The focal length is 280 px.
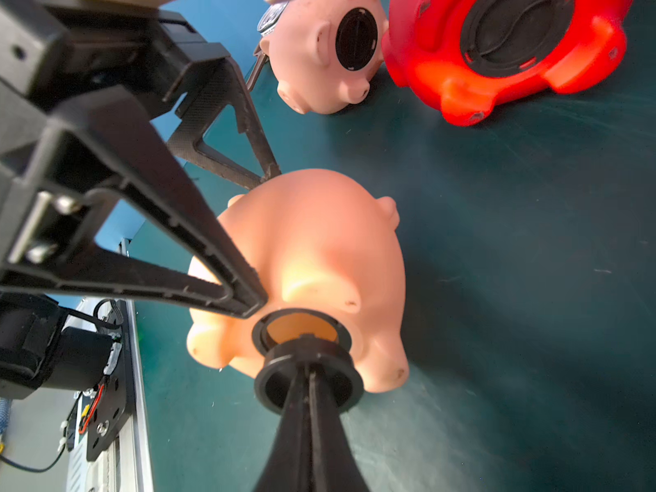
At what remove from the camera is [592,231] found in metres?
0.141

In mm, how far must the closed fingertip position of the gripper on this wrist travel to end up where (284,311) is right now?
26

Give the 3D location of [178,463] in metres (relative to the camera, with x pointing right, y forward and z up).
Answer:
(-0.119, 0.214, -0.161)

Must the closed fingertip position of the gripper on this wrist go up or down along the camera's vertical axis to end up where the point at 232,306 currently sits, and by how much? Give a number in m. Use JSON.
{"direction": "up", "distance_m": 0.025}

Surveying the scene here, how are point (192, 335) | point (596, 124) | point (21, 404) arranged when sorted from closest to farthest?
point (192, 335)
point (596, 124)
point (21, 404)

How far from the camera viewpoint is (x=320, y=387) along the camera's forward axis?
0.284 ft

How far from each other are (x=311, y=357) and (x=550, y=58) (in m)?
0.188

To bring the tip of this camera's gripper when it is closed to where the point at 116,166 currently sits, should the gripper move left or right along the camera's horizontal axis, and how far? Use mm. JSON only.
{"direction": "left", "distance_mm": 43}

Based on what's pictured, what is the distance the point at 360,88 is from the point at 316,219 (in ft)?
0.636

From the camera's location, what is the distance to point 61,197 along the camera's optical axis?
62mm

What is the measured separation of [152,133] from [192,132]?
105 mm

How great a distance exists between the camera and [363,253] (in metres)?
0.113

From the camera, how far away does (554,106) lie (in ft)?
0.574

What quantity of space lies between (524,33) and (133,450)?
1.366ft

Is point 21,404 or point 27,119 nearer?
point 27,119

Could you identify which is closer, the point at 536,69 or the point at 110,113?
the point at 110,113

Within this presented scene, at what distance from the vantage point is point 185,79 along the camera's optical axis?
0.396 ft

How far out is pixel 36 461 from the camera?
1.129ft

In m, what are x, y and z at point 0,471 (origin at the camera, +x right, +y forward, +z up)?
(-0.510, 0.394, -0.328)

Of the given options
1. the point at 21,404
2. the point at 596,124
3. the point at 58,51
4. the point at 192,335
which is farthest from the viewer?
the point at 21,404

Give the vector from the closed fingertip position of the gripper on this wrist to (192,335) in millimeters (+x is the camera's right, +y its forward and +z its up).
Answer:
(-46, 11, 13)

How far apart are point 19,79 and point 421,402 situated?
0.613ft

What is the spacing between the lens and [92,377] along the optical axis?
30.3cm

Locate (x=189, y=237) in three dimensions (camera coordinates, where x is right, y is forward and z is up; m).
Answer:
(-0.045, 0.085, 0.003)

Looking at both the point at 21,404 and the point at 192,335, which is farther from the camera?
the point at 21,404

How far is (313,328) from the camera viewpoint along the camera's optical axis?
105 mm
